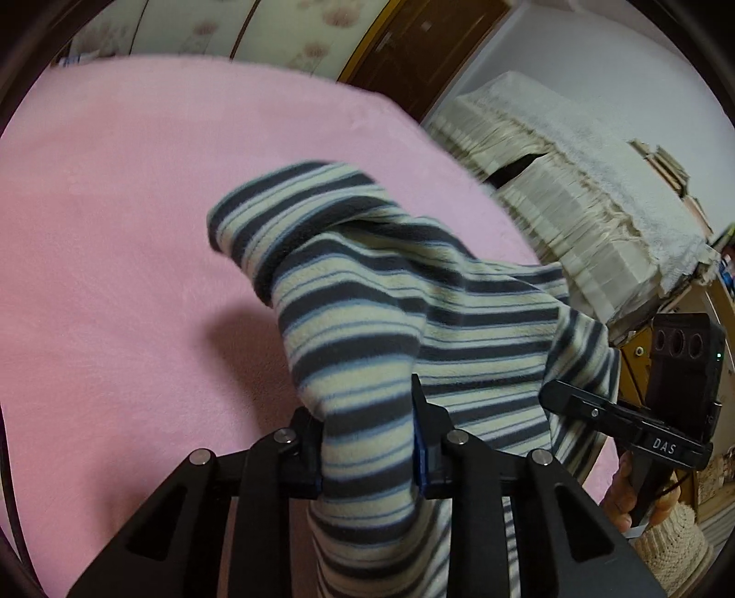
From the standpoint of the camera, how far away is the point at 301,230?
0.101 metres

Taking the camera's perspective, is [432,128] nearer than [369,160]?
No

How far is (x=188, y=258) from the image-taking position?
184 millimetres

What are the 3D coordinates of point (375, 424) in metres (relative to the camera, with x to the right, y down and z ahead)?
(0.003, 0.033, 0.079)

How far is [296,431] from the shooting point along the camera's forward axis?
0.081m

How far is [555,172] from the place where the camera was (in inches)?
35.45

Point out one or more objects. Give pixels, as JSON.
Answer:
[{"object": "pink bed cover", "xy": [115, 207]}, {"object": "fleece garment", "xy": [413, 294]}]

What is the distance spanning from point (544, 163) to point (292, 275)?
1327mm

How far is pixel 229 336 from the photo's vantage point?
0.169 m

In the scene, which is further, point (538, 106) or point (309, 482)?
point (538, 106)

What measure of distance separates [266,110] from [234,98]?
0.310 ft

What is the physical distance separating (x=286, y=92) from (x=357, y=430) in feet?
2.650

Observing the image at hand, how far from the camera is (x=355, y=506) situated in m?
0.072

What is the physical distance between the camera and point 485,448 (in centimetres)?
6.8

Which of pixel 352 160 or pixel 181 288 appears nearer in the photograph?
pixel 181 288

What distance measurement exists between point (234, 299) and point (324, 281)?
119mm

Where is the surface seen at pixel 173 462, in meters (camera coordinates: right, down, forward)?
(-0.103, 0.081, 0.108)

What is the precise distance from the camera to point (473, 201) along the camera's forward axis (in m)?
0.571
